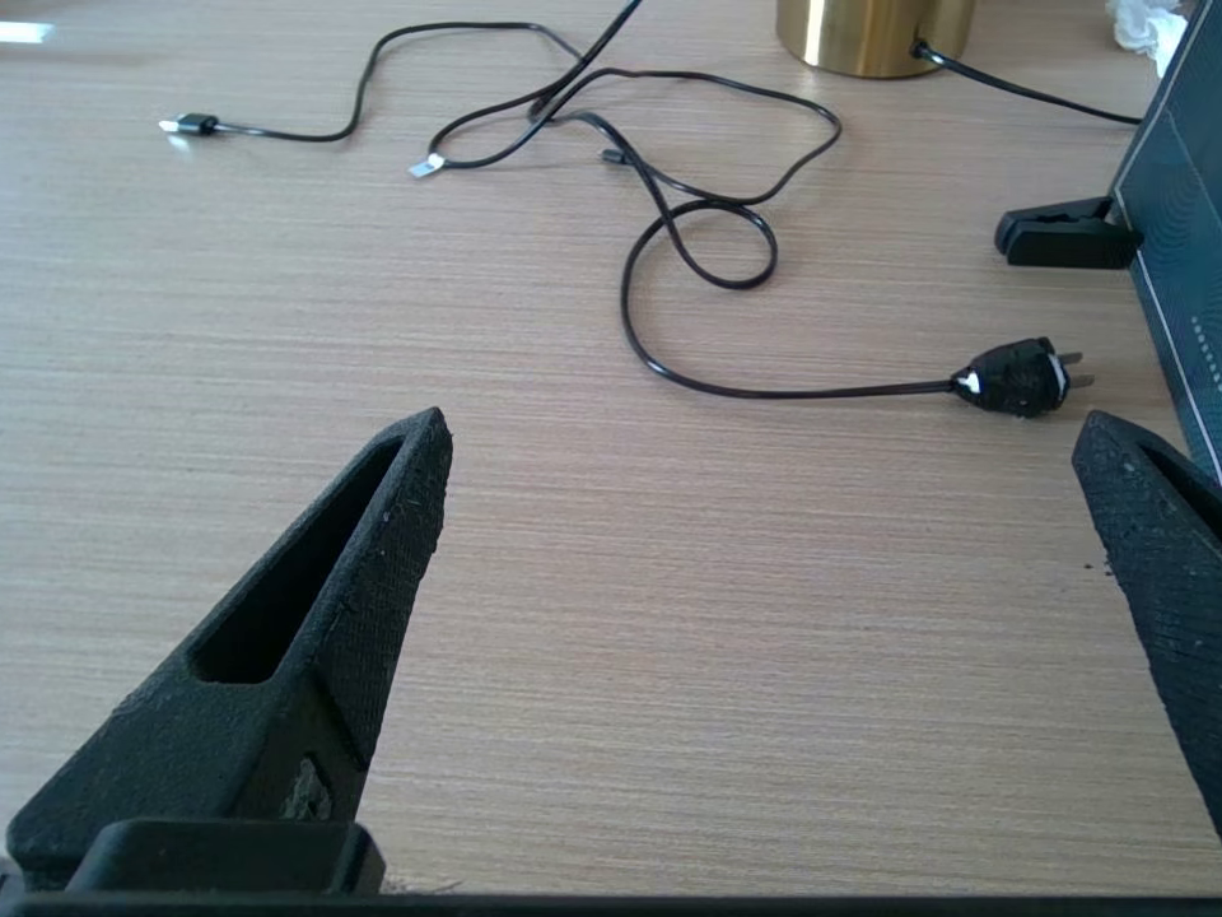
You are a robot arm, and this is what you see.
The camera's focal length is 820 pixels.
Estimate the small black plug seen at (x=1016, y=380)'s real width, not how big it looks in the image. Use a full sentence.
The small black plug seen at (x=1016, y=380) is roughly 0.032 m across.
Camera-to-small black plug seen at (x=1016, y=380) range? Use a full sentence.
The small black plug seen at (x=1016, y=380) lies at roughly 0.335 m from the camera.
